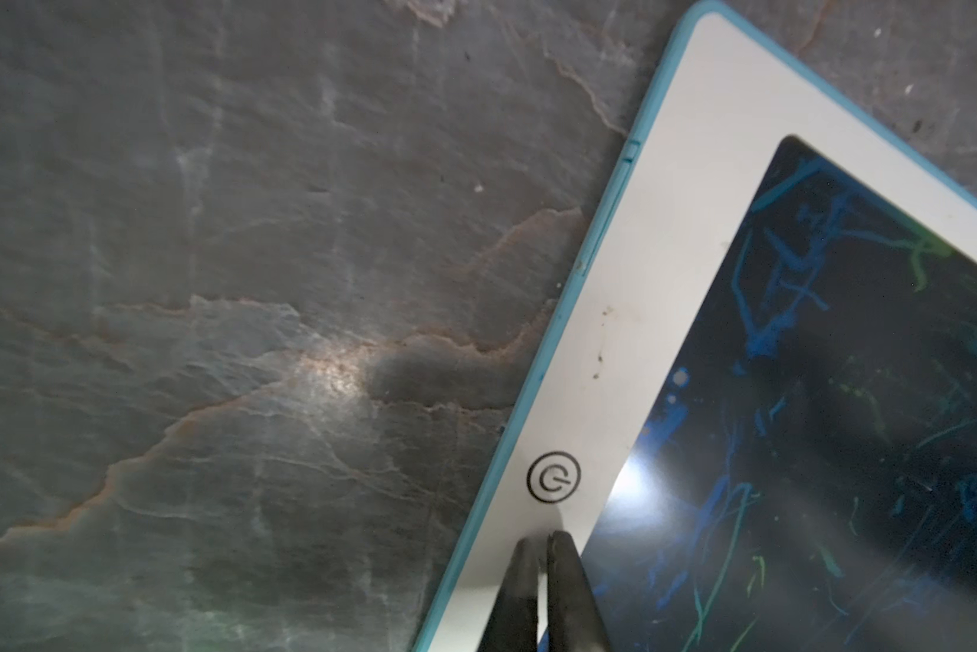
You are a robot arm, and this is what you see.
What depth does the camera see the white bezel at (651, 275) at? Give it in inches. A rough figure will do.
3 inches
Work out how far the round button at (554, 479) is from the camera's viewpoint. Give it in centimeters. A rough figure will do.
9 centimeters
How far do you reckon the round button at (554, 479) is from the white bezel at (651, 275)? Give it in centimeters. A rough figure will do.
5 centimeters
